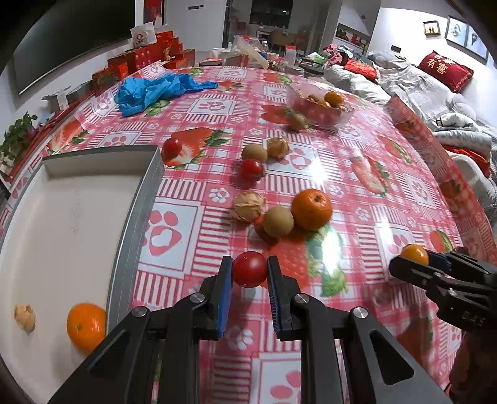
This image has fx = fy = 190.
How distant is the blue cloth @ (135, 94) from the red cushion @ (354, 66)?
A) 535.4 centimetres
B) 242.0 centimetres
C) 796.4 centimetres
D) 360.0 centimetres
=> B)
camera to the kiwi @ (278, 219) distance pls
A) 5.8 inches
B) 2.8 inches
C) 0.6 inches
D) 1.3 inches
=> A)
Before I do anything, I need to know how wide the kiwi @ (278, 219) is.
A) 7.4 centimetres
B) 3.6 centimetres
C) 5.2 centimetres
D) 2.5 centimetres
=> D)
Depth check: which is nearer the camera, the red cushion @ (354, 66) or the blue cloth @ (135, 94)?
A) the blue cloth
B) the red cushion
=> A)
